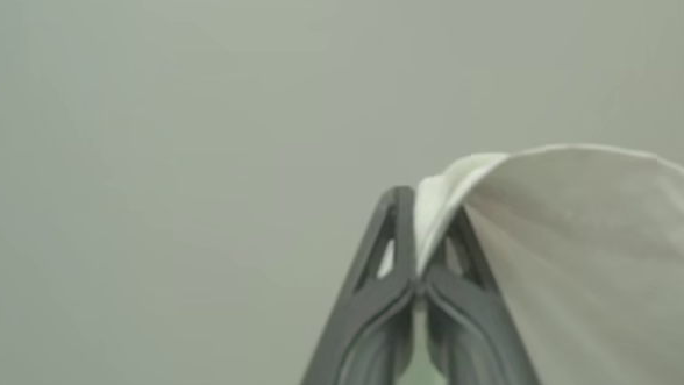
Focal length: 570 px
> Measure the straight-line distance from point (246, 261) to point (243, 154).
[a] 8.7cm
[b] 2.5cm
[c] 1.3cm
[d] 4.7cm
[a] 8.7cm
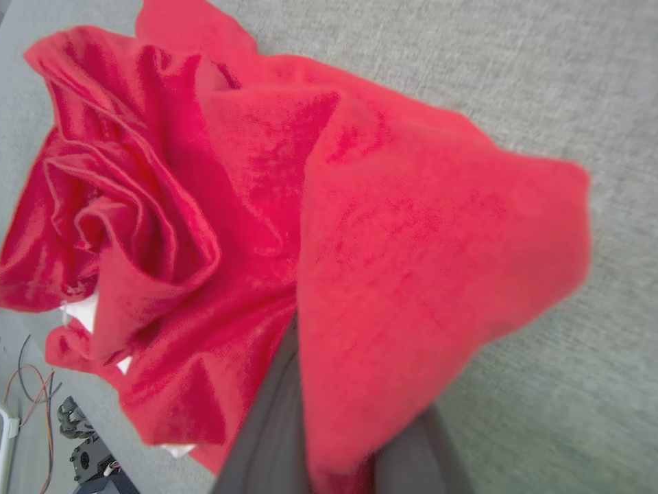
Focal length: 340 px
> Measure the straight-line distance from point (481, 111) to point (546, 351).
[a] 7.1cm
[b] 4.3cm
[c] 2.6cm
[a] 7.1cm
